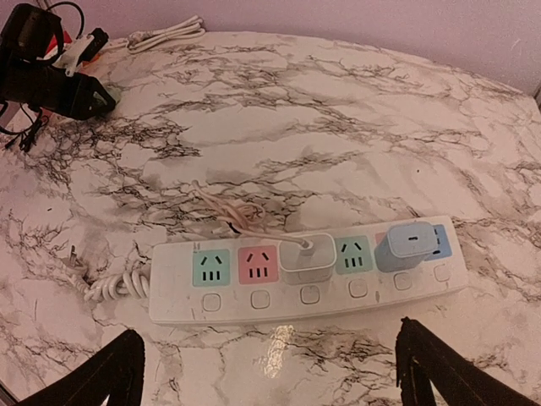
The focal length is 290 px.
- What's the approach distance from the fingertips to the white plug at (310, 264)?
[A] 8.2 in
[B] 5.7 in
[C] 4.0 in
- C
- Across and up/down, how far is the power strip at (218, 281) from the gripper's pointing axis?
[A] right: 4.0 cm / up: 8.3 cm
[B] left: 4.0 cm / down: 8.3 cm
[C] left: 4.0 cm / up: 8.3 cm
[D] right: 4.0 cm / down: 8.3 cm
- B
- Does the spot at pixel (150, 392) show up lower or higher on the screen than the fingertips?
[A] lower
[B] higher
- A
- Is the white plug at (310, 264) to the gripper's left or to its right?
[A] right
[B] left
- A
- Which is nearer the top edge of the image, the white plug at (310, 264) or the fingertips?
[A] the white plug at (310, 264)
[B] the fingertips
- A
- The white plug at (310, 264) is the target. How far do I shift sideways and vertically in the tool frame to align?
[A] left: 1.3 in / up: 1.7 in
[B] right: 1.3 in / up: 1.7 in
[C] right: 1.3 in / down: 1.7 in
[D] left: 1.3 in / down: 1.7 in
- C
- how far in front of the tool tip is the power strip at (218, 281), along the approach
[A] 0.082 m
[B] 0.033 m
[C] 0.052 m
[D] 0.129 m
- D
